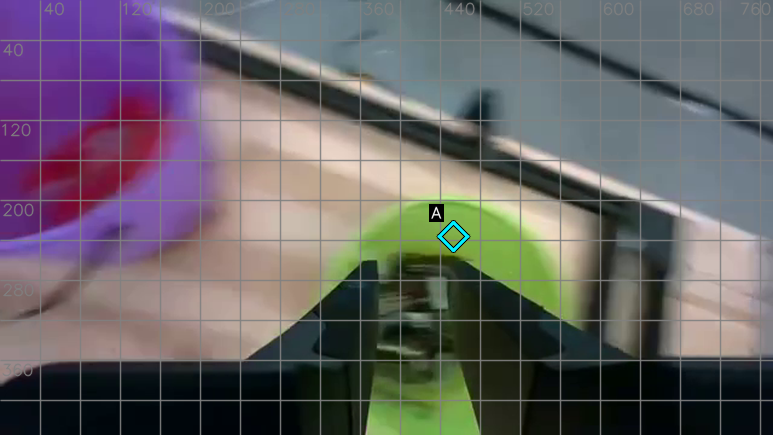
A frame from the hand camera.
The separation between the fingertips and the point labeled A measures 7.2 inches.
